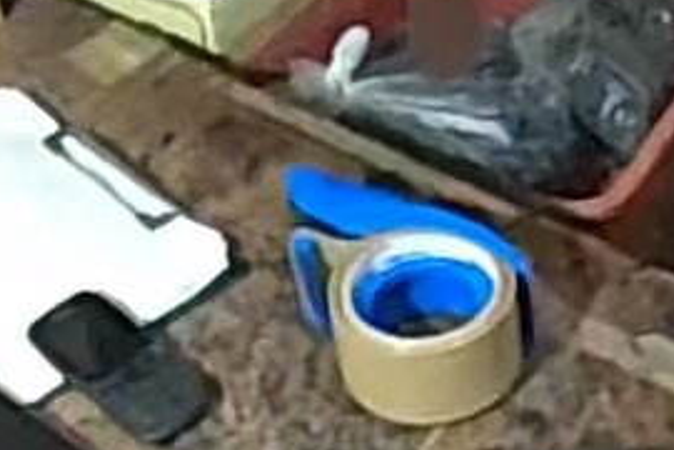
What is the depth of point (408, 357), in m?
0.89
